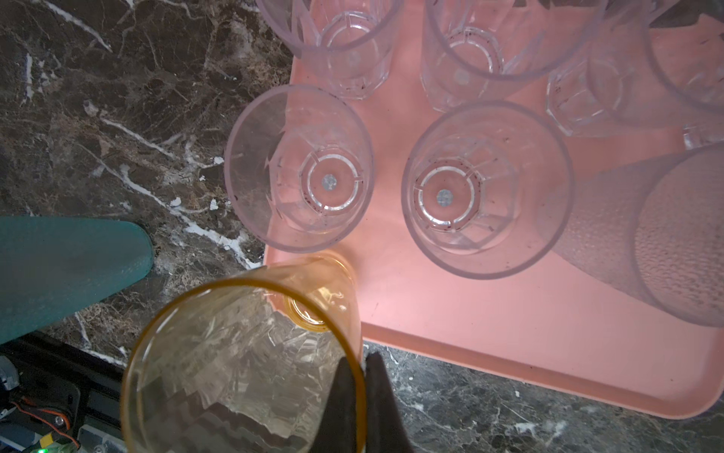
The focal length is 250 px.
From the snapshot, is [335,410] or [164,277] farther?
[164,277]

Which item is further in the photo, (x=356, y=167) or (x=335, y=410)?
(x=356, y=167)

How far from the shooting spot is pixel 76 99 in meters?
0.247

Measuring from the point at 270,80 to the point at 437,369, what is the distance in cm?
28.8

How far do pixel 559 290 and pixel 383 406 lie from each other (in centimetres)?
21.6

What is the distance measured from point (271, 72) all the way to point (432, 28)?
0.518 feet

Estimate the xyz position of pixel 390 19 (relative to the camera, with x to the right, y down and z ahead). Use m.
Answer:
(0.014, -0.095, 0.125)

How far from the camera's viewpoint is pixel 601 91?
147 mm

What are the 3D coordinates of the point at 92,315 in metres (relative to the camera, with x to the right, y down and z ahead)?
(-0.283, 0.089, 0.266)

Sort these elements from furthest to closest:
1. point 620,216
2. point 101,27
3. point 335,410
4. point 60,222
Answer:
point 101,27, point 60,222, point 620,216, point 335,410

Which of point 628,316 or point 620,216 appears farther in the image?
point 628,316

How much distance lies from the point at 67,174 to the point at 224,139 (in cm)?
17.2

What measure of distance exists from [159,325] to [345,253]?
5.95 inches

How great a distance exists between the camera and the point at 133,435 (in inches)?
3.46

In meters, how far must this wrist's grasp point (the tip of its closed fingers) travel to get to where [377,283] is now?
0.135

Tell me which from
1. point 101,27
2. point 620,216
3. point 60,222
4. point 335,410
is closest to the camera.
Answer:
point 335,410

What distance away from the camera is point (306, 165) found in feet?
0.739

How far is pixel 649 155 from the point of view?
199mm

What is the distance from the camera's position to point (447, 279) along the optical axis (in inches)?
8.74

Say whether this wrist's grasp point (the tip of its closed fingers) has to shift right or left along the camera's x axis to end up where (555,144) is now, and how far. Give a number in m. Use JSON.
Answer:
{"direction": "right", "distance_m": 0.095}

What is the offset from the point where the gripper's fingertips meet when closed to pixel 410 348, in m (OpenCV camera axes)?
(0.043, 0.050, 0.125)

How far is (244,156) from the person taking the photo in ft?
0.491

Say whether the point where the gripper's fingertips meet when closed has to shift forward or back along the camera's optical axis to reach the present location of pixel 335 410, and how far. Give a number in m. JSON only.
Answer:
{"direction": "back", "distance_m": 0.027}

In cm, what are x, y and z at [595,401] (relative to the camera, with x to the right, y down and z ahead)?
(20.5, 14.5, 22.2)

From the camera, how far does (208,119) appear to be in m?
0.236

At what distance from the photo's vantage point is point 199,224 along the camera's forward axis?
0.805ft

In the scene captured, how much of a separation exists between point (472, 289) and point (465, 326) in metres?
0.032
